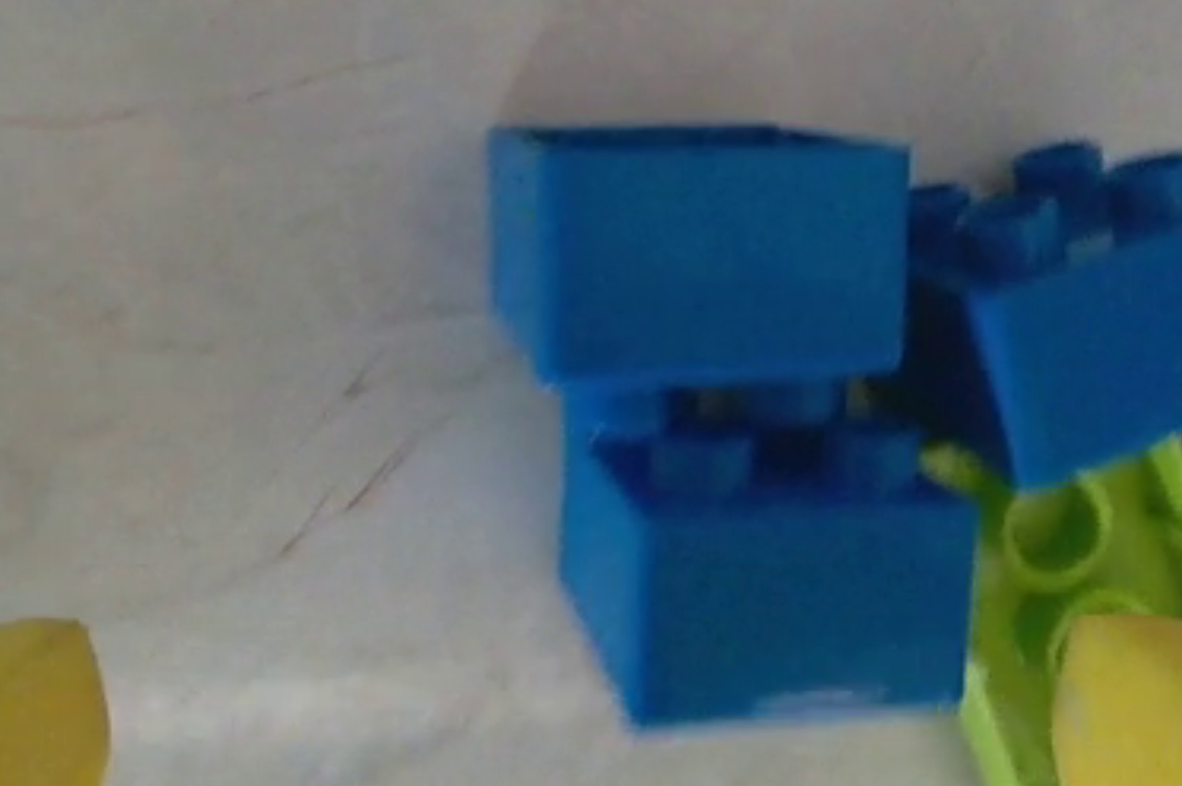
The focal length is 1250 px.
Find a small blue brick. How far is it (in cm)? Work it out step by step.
Position in the image: (758, 572)
Edges: (770, 429), (770, 717)
Apparent size = 717 - 429 = 288 px
Real size ≈ 2.5 cm
Distance from the camera = focal length · real size / apparent size = 1250 · 2.5 / 288 = 10.9 cm
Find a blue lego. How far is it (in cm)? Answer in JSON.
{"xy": [1104, 312], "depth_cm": 11.0}
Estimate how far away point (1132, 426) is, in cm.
11.1
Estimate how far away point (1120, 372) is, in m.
0.110
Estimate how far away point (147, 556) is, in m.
0.125
